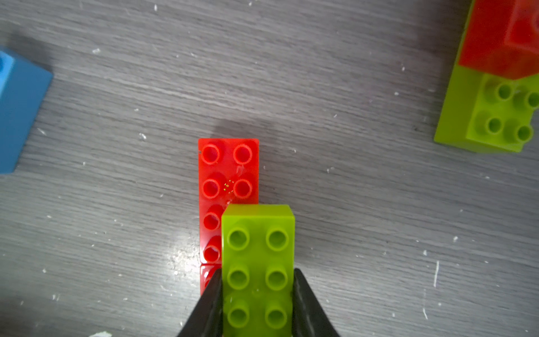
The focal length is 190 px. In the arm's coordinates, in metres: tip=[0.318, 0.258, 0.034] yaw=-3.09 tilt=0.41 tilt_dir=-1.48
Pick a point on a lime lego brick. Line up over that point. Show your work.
Lime lego brick: at (258, 257)
Spot straight below the gripper: (260, 277)
Gap right in the image ~ -0.001 m
Gap up in the image ~ 0.018 m
Image right, in the arm's axes = (cos(yaw), sin(yaw)) = (cos(-3.09), sin(-3.09)) = (-0.999, -0.052)
Image up, in the arm's axes = (-sin(yaw), cos(yaw)) = (0.052, -0.999)
Move = gap right * image right + gap up * image up = -0.001 * (-0.999, -0.052) + 0.018 * (0.052, -0.999) = (0.002, -0.018) m
Goal = tip + move = (0.318, 0.258) + (0.002, -0.018) = (0.320, 0.240) m
Length of the move = sqrt(0.002**2 + (-0.018)**2) = 0.018 m
Lined up before moving (within 0.02 m)? 0.018 < 0.02, so yes
